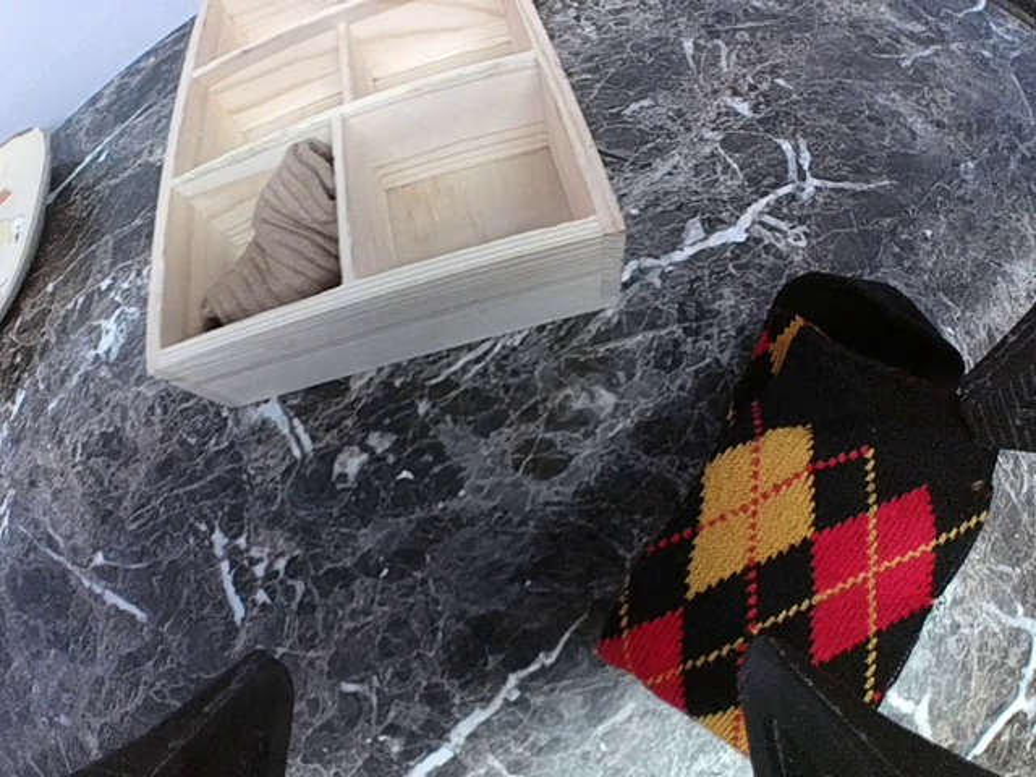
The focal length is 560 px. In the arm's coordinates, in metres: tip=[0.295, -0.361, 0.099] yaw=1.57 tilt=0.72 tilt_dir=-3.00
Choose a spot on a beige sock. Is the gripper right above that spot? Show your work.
Beige sock: at (284, 243)
Where the gripper would land: (547, 625)
Gap right in the picture ≈ -0.086 m
Gap up in the picture ≈ 0.130 m
Picture right, in the arm's axes = (cos(yaw), sin(yaw)) = (cos(1.57), sin(1.57)) = (0.001, 1.000)
Picture up, in the arm's axes = (-sin(yaw), cos(yaw)) = (-1.000, 0.001)
Move = gap right · picture right + gap up · picture up = -0.086 · (0.001, 1.000) + 0.130 · (-1.000, 0.001) = (-0.130, -0.086) m
Target = tip + move = (0.295, -0.361) + (-0.130, -0.086) = (0.165, -0.447) m
Distance to move = √((-0.130)² + (-0.086)²) = 0.156 m
Lined up (within 0.02 m)? 0.156 ≥ 0.02, so no
